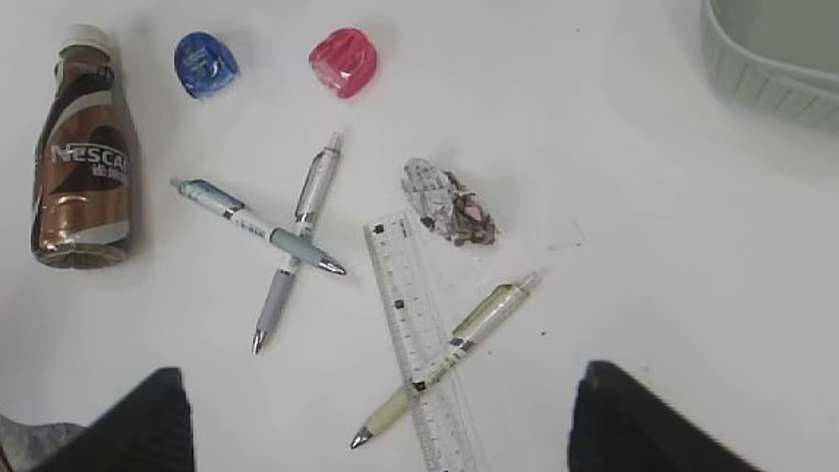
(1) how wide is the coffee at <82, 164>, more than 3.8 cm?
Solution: yes
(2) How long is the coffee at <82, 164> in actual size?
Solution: 17.1 cm
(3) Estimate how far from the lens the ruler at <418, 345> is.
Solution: 42.8 cm
